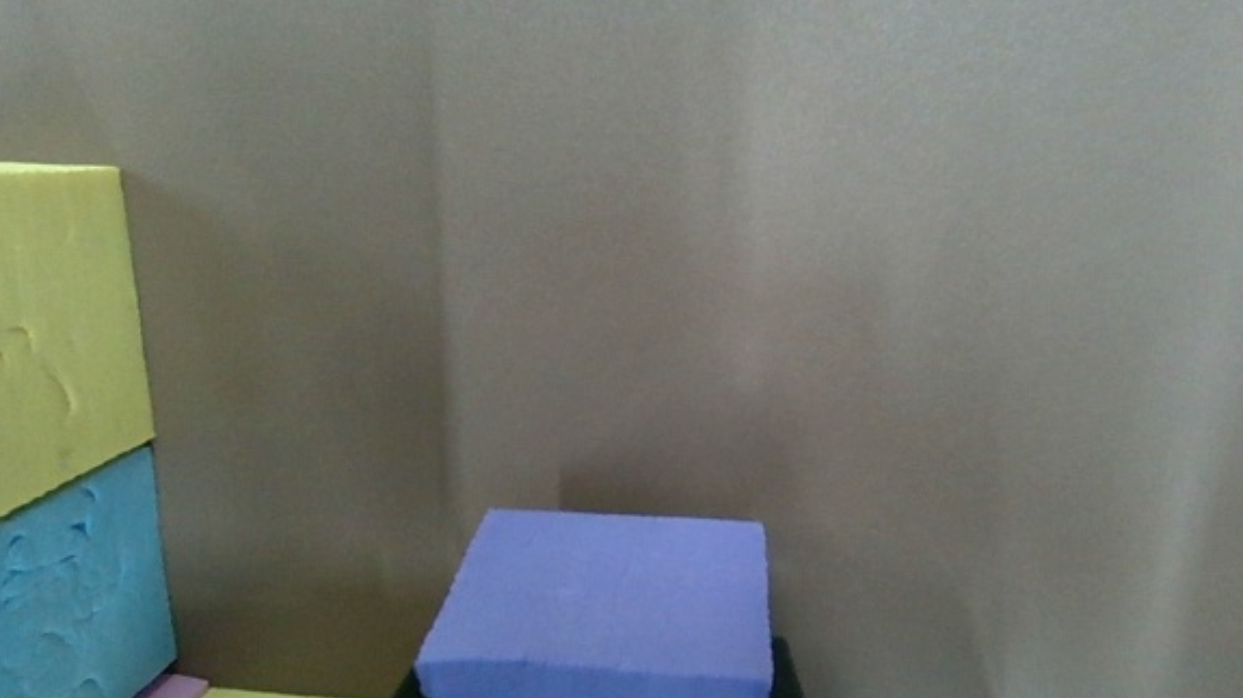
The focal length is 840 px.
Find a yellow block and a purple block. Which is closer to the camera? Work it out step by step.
Yellow block: at (55, 379), depth ~ 16.6 cm
Purple block: at (597, 655), depth ~ 13.2 cm
Compare the depths: 13.2 < 16.6
Answer: purple block
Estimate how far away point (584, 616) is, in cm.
14.2
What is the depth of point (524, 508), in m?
0.193
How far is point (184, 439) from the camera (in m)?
0.195
